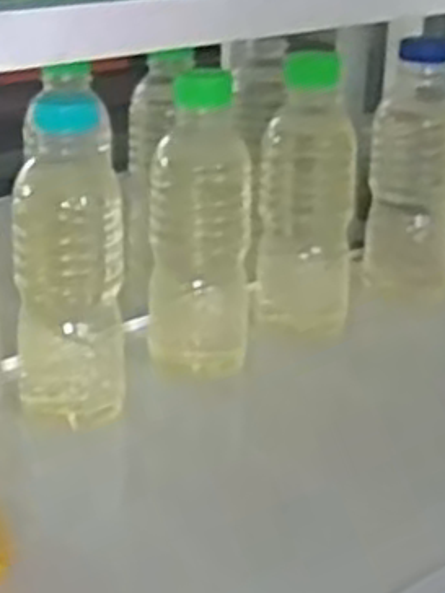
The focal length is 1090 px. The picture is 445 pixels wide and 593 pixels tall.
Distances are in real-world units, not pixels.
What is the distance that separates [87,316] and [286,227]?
14.2 cm

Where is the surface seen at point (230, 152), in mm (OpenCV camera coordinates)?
(4, -78, 588)

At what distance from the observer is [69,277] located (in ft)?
1.797

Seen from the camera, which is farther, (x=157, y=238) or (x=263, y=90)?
(x=263, y=90)

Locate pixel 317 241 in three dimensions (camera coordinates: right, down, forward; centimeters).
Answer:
(5.7, -3.3, 67.0)

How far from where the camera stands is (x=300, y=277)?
67.6 centimetres

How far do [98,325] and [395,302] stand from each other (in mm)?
249

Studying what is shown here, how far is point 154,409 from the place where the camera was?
65.3 cm

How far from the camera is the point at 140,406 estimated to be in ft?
2.132

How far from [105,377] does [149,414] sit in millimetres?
87

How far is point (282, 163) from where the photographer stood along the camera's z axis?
0.626 meters

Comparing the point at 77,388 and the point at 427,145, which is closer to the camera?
the point at 77,388

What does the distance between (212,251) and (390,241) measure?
165mm

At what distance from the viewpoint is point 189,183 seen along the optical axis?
1.948 feet

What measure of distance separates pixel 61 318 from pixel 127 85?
23.2cm

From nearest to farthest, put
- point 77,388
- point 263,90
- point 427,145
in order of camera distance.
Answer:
1. point 77,388
2. point 427,145
3. point 263,90

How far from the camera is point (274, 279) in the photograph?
679mm

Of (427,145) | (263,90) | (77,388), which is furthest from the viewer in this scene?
(263,90)

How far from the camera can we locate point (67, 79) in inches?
26.39

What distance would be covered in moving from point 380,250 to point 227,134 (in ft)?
0.601

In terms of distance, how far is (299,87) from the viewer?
0.634 m

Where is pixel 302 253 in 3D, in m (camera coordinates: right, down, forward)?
(0.048, -0.027, 0.671)
